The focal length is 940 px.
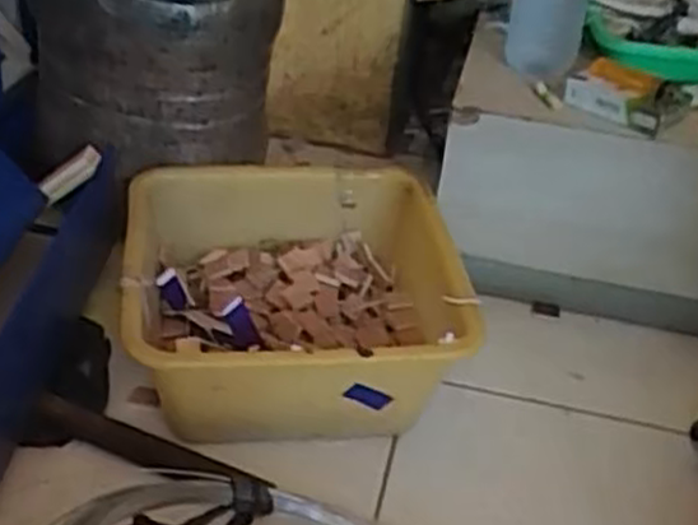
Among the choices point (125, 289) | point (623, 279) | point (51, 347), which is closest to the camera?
point (125, 289)

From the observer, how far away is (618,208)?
2.763 ft

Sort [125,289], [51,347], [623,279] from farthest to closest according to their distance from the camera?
[623,279]
[51,347]
[125,289]

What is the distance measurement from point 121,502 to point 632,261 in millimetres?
532

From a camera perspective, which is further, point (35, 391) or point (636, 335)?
point (636, 335)

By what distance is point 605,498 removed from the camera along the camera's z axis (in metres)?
0.74

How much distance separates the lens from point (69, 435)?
72.4 cm

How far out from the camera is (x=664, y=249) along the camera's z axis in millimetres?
861

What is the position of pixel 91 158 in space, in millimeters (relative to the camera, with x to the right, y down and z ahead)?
(-221, -88, 791)

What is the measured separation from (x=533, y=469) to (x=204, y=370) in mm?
297

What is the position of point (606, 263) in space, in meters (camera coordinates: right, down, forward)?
(0.237, 0.001, 0.881)

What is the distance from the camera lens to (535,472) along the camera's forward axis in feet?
2.53

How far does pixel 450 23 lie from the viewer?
1.07 metres

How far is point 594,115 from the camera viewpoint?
81.7 centimetres

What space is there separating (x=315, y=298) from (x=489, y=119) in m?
0.21

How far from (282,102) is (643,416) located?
0.54m

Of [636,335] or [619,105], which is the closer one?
[619,105]

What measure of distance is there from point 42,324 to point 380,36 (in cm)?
47.9

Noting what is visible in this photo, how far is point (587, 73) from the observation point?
0.84 metres

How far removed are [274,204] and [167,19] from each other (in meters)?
0.20

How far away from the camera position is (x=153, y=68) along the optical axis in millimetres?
792

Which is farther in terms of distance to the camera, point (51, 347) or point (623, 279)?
point (623, 279)

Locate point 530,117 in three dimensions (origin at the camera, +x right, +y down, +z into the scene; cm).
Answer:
(15.7, -12.5, 83.0)
